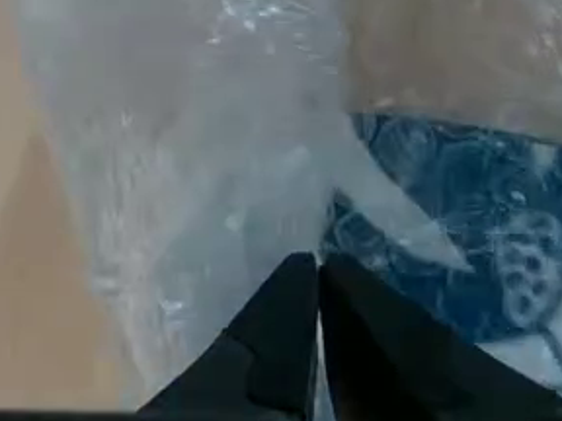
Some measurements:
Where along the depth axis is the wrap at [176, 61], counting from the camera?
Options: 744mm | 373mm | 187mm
187mm

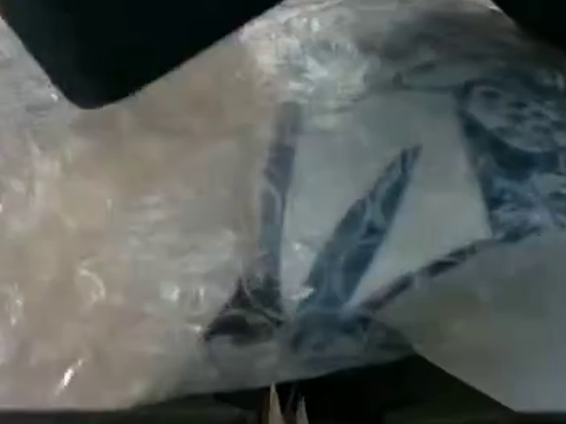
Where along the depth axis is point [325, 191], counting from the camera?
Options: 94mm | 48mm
94mm

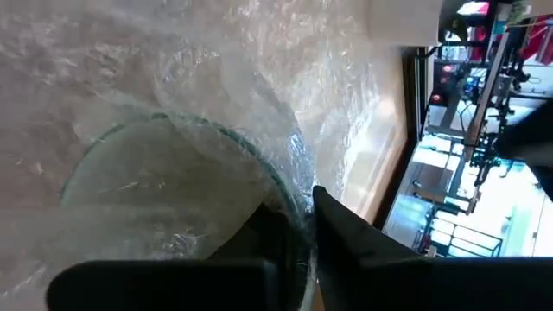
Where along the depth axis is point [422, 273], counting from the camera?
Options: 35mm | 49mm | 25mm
35mm

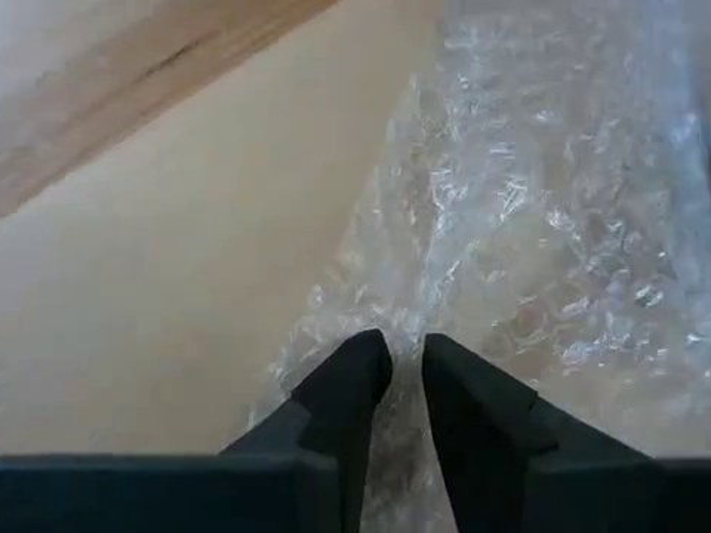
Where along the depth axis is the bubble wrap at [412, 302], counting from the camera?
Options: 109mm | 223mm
109mm

